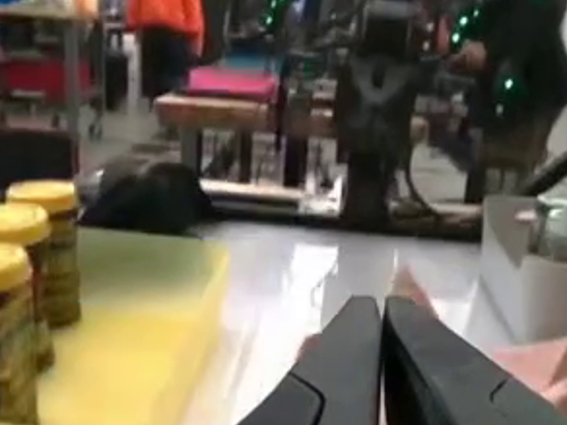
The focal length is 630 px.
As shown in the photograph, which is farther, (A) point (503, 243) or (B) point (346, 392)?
(A) point (503, 243)

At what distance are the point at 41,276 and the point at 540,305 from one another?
0.383 meters

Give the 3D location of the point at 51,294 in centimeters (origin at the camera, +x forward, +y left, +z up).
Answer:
(48.9, 17.5, -6.2)

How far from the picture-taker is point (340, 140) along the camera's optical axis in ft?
2.464

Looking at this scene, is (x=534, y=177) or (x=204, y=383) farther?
(x=534, y=177)

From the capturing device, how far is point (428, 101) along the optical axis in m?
0.591

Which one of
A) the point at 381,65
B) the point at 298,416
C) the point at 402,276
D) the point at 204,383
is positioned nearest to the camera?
the point at 298,416

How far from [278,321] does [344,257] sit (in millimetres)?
178

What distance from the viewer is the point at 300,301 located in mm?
581

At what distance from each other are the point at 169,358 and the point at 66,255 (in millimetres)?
111

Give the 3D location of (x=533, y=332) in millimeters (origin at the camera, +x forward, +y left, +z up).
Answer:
(513, -210, -101)

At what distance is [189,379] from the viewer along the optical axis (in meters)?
0.418

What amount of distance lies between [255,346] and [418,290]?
0.461 ft

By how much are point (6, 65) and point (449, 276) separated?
4836 millimetres

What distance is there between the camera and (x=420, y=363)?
0.077 meters

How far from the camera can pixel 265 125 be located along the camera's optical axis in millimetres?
1836

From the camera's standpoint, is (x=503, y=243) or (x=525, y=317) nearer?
(x=525, y=317)

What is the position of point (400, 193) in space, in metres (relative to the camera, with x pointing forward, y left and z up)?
(0.780, -0.148, 0.024)

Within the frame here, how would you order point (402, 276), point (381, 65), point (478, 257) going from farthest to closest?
point (478, 257) → point (381, 65) → point (402, 276)

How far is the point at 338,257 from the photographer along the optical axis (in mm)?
696

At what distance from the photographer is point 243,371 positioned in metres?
0.464

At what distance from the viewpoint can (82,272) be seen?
534mm

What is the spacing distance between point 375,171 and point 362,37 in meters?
0.205
